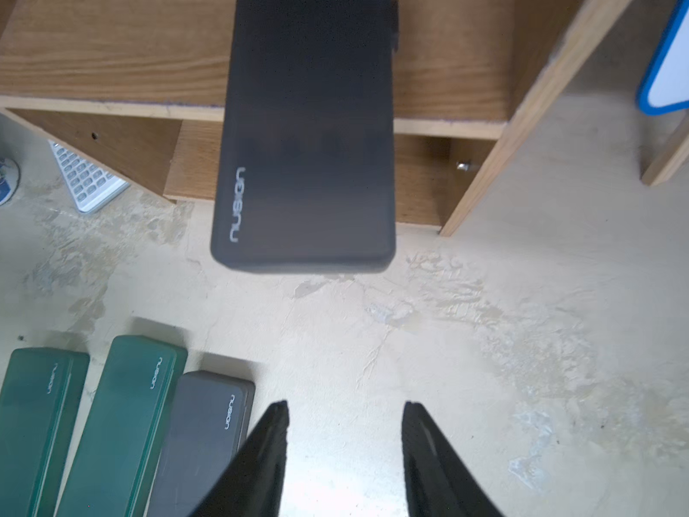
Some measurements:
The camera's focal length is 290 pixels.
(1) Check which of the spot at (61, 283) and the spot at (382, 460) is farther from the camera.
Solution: the spot at (61, 283)
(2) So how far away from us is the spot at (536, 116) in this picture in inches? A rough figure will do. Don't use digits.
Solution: five inches
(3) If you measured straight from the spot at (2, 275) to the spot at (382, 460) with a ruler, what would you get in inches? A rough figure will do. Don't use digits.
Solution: twenty inches
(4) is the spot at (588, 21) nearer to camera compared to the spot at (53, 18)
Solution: yes
